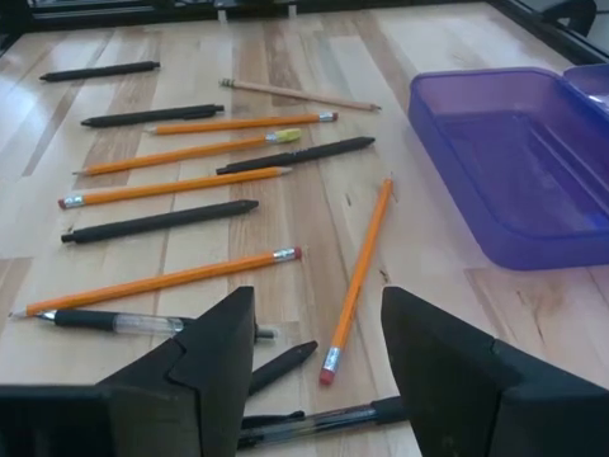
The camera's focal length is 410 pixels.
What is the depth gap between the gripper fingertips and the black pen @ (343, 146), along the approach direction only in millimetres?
about 270 mm
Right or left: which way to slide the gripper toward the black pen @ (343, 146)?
right
